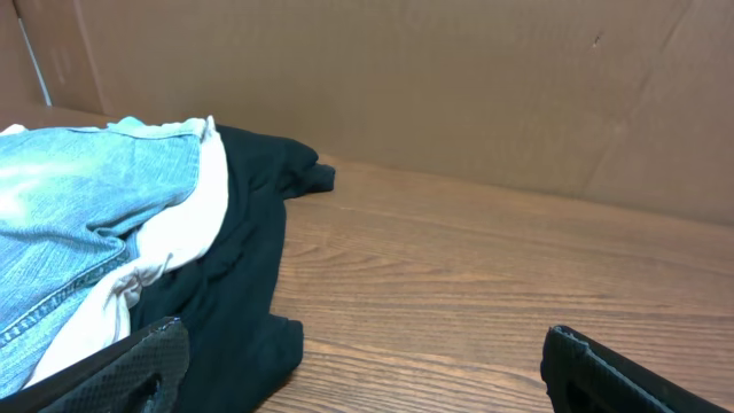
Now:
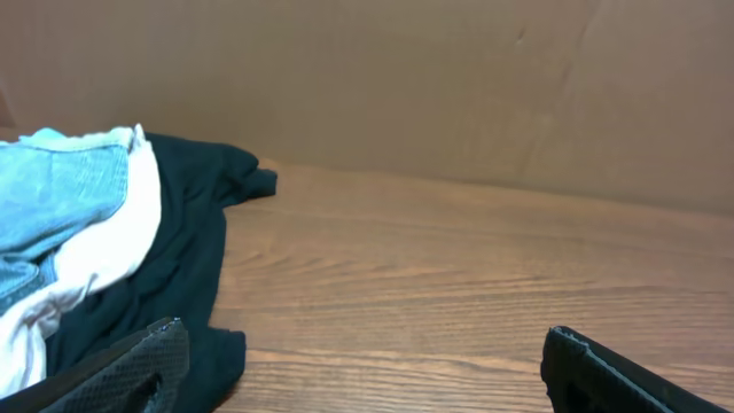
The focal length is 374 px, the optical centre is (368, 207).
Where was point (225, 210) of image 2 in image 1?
[285, 202]
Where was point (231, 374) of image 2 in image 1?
[289, 362]
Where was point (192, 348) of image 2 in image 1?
[254, 332]
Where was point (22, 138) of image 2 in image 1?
[110, 125]
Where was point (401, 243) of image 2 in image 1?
[457, 248]
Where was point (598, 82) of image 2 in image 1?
[683, 89]
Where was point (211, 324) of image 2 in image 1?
[271, 311]
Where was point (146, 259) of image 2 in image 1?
[214, 244]
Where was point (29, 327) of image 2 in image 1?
[117, 296]
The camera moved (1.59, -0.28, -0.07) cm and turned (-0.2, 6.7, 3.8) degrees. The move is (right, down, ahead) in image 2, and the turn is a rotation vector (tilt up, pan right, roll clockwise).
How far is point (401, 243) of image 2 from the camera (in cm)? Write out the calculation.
Same point in image 1: (457, 248)
Lens distortion: small
Corrected for the turn = (457, 248) rotated by (0.2, -6.7, -3.8) degrees = (414, 241)
Parallax in x = 414 - 401 = 13 px
Pixels from centre = 414 - 368 = 46 px
Depth = (focal length · move right - pixels from centre · move ahead) / parallax = (374 · 1.59 - 46 · (-0.07)) / 13 = (594.66 - (-3.22)) / 13 = 597.88 / 13 = 46.0 cm
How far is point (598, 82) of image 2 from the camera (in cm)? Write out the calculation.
Same point in image 1: (683, 89)
Lens distortion: small
Corrected for the turn = (683, 89) rotated by (0.2, -6.7, -3.8) degrees = (607, 80)
Parallax in x = 607 - 598 = 9 px, too small to triangulate
Depth by eye ≈ 59.1 cm
